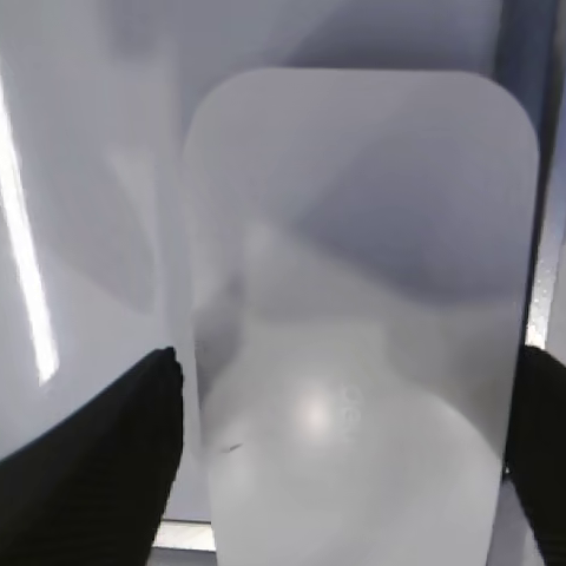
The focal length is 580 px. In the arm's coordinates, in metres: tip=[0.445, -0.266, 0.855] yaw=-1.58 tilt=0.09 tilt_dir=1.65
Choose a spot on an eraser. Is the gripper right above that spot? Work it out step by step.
Eraser: pixel (355, 271)
Spot straight below the gripper: (340, 382)
Offset right in the image ≈ 0.003 m
Offset up in the image ≈ 0.028 m
Image right, in the arm's axes = (cos(yaw), sin(yaw)) = (cos(-1.58), sin(-1.58)) = (-0.009, -1.000)
Image up, in the arm's axes = (-sin(yaw), cos(yaw)) = (1.000, -0.009)
Move = offset right × image right + offset up × image up = 0.003 × (-0.009, -1.000) + 0.028 × (1.000, -0.009) = (0.028, -0.003) m
Target = tip + move = (0.445, -0.266) + (0.028, -0.003) = (0.473, -0.269) m
Length of the move = √(0.028² + (-0.003)²) = 0.028 m
Lined up (within 0.02 m)? 0.028 ≥ 0.02, so no
